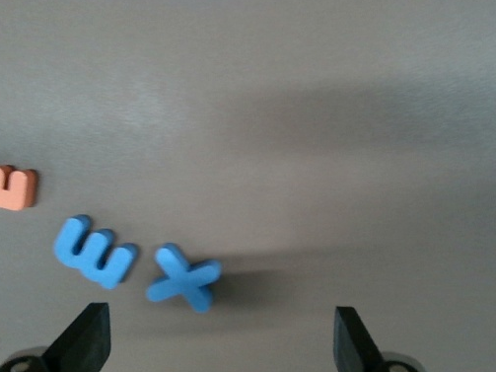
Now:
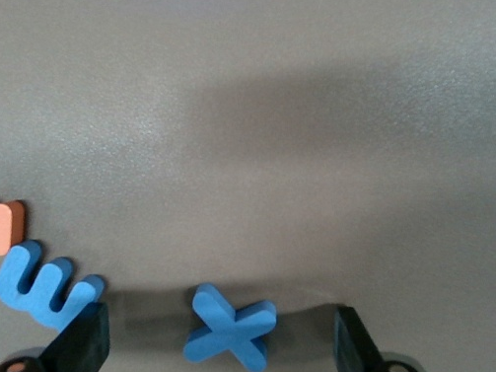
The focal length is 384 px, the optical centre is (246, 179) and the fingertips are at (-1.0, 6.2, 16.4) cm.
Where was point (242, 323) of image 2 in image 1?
[192, 274]
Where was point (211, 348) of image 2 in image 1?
[168, 291]
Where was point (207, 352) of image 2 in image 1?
[165, 294]
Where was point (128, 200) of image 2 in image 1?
[115, 175]
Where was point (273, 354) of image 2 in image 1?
[216, 301]
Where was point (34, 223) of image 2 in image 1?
[41, 187]
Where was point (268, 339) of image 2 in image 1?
[213, 288]
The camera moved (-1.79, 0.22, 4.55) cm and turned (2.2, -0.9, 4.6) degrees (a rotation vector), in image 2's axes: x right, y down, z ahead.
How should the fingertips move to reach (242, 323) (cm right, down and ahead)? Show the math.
Same point in image 1: (192, 274)
Lens distortion: small
Corrected for the turn = (192, 274) rotated by (-2.2, 0.9, -4.6) degrees = (206, 293)
Shift in x = 206 - 242 = -36 px
Pixels from centre = 206 - 246 = -40 px
Depth = (focal length · move right - pixels from centre · move ahead) / shift = (384 · (-1.79) - (-40) · 4.55) / (-36) = (-687.36 - (-182)) / (-36) = -505.36 / (-36) = 14.0 cm
Right of the camera = (x - centre x) · depth / focal length = (242 - 246) · 14.0 / 384 = -0.1 cm
Down from the camera = (y - centre y) · depth / focal length = (323 - 179) · 14.0 / 384 = 5.2 cm
Offset = (right, down, depth) - fingertips = (-0.1, 5.2, 14.0) - (-1.0, 6.2, 16.4) = (0.9, -1.0, -2.4) cm
Would closing now pinch that exact spot? maybe
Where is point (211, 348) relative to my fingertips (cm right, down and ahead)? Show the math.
Same point in image 1: (168, 291)
Lens distortion: small
Corrected for the turn = (168, 291) rotated by (-2.2, 0.9, -4.6) degrees = (183, 313)
Shift in y = 313 - 348 = -35 px
Pixels from centre = 313 - 179 = 134 px
Depth = (focal length · move down - pixels from centre · move ahead) / shift = (384 · 0.22 - 134 · 4.55) / (-35) = (84.48 - 609.7) / (-35) = -525.22 / (-35) = 15.0 cm
Right of the camera = (x - centre x) · depth / focal length = (211 - 246) · 15.0 / 384 = -1.4 cm
Down from the camera = (y - centre y) · depth / focal length = (348 - 179) · 15.0 / 384 = 6.6 cm
Offset = (right, down, depth) - fingertips = (-1.4, 6.6, 15.0) - (-1.0, 6.2, 16.4) = (-0.4, 0.4, -1.4) cm
Would closing now pinch that exact spot? yes
